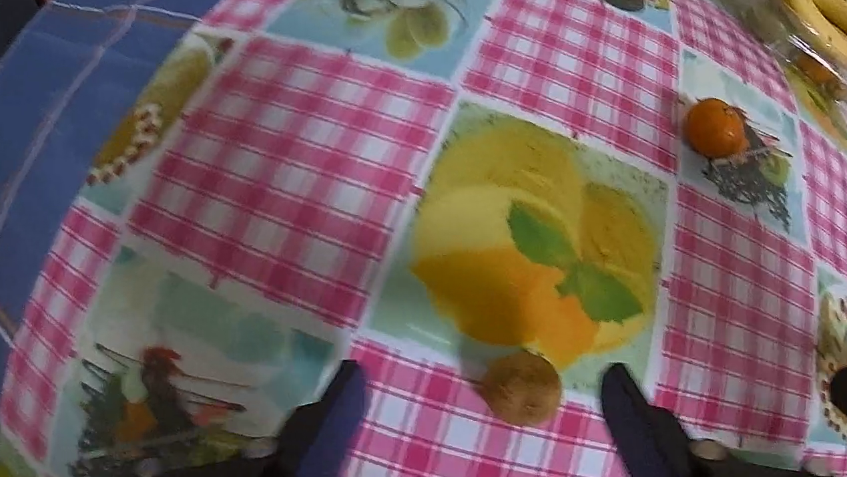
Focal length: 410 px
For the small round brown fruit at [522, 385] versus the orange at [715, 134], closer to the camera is the small round brown fruit.
